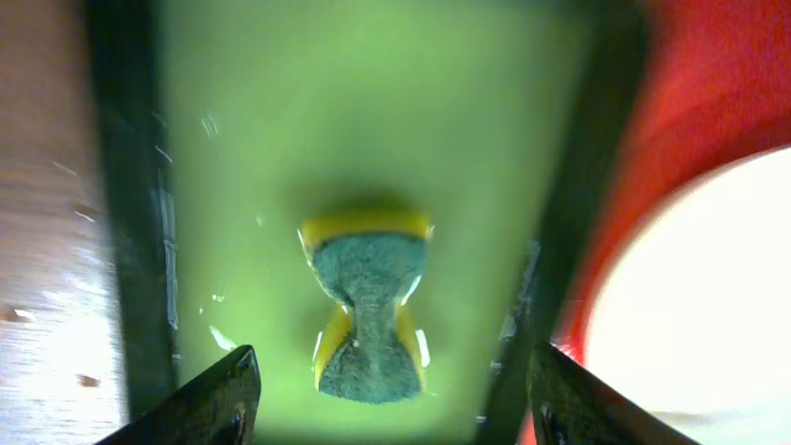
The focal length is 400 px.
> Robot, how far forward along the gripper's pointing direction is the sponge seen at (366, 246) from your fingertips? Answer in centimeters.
around 6.5 cm
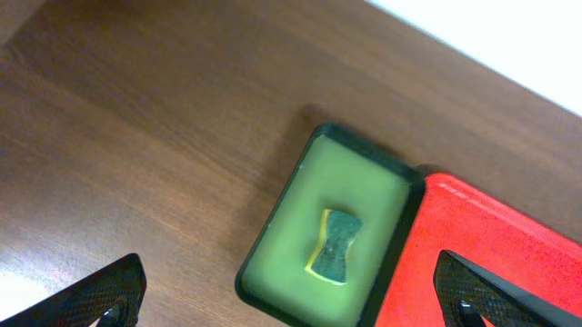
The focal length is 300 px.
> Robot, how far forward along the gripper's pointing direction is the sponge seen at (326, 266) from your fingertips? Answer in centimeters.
around 22.4 cm
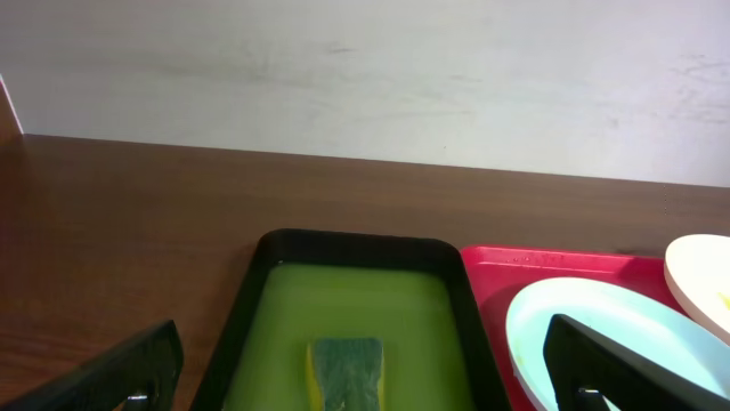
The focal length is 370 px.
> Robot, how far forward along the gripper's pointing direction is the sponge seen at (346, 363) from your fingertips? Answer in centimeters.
around 10.6 cm
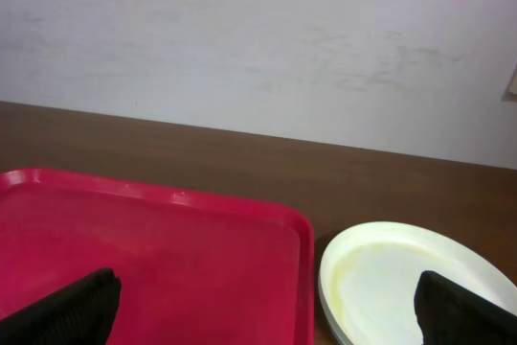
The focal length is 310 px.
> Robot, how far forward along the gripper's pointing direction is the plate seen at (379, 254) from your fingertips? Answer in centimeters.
around 20.3 cm
